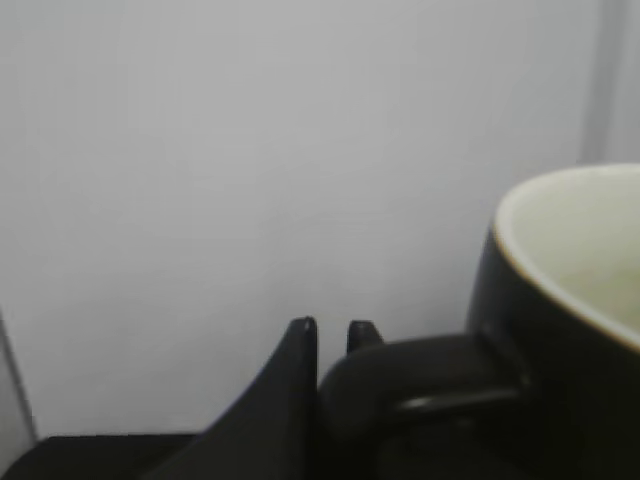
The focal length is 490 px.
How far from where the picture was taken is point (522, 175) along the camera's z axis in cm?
38.1

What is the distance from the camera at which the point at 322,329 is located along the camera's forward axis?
41.9 cm

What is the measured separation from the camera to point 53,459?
395 mm

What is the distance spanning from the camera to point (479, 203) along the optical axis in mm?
387

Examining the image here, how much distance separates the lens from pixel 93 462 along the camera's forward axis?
393 millimetres

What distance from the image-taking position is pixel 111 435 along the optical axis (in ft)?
1.417

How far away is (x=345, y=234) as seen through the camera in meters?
0.392

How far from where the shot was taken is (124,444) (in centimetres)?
41.5
